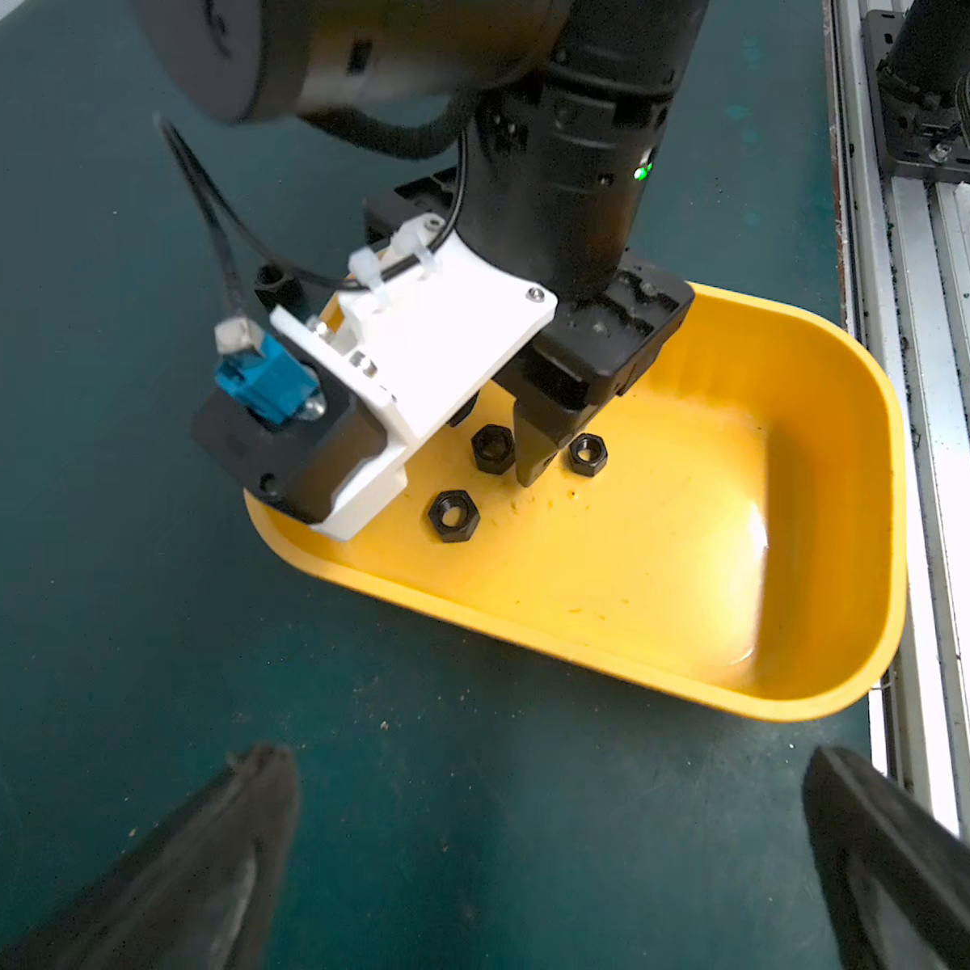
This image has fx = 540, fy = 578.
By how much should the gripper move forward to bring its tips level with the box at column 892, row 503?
roughly 10.6 cm

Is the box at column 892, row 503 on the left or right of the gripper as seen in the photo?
right

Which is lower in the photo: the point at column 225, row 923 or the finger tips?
the point at column 225, row 923

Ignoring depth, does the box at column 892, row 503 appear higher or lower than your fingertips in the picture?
higher

